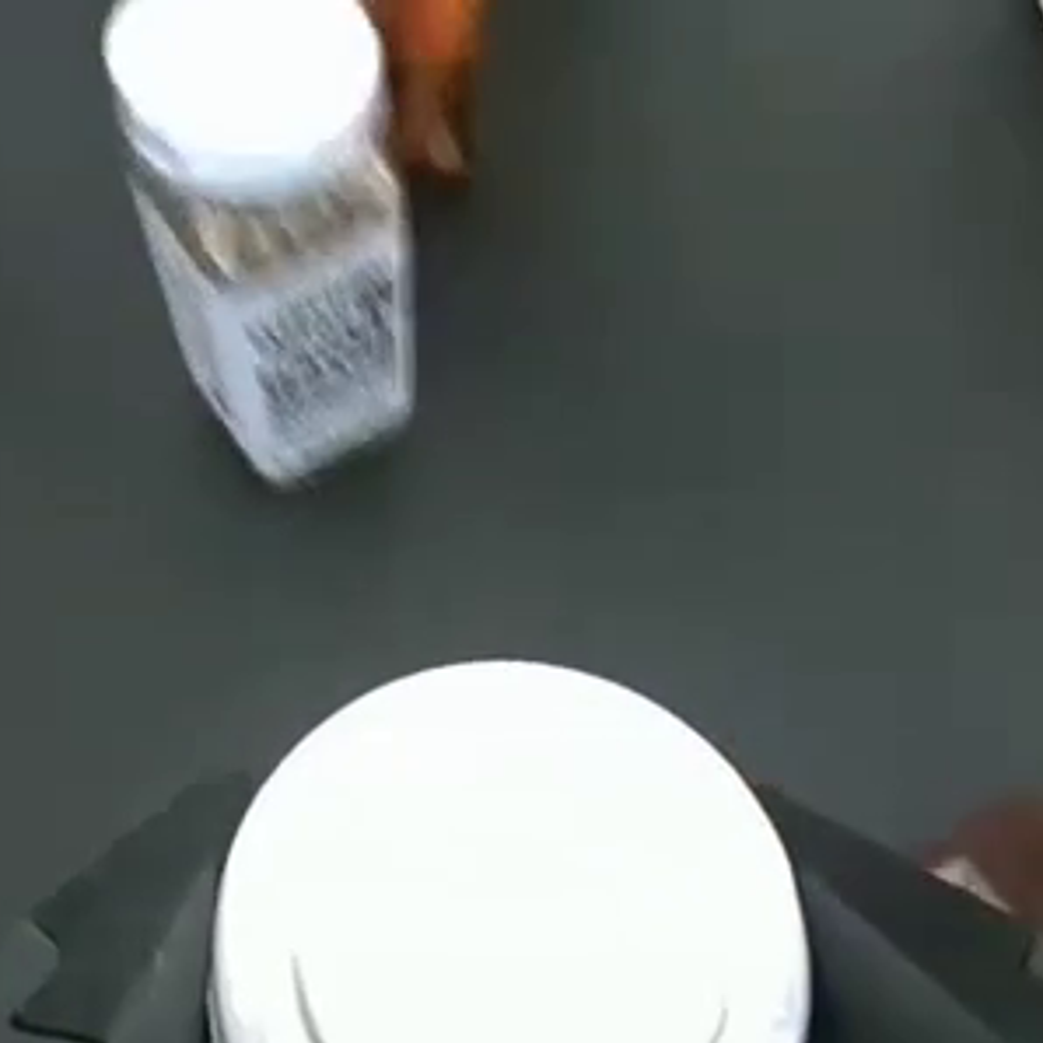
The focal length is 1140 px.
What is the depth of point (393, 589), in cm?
27.1
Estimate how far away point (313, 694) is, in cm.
26.1
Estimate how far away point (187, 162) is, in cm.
19.3
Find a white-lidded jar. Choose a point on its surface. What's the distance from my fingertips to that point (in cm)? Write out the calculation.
Where the fingertips would meet: at (506, 831), depth ~ 10.9 cm
White-lidded jar: at (246, 75), depth ~ 19.3 cm
Ahead = object depth - fingertip depth = 19.3 - 10.9 = 8.4 cm
Right of the fingertips ~ -3.6 cm
Down from the fingertips ~ -11.5 cm
Total distance = sqrt(ahead**2 + right**2 + down**2) = sqrt(8.4**2 + (-3.6)**2 + (-11.5)**2) = 14.7 cm
